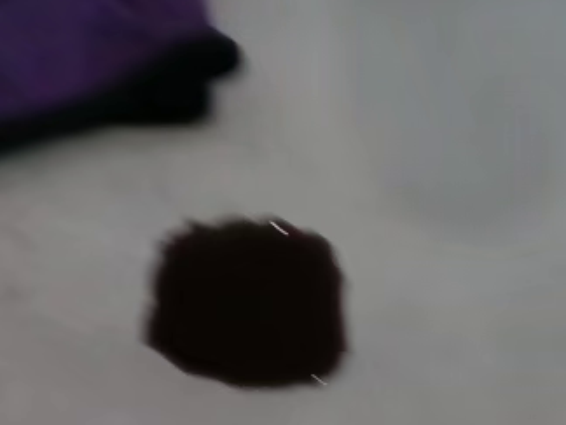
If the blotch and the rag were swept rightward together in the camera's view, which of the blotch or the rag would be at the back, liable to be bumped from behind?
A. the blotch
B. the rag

B

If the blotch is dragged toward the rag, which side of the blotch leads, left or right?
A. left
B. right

A

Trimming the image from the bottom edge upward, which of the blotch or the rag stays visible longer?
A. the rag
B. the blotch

A

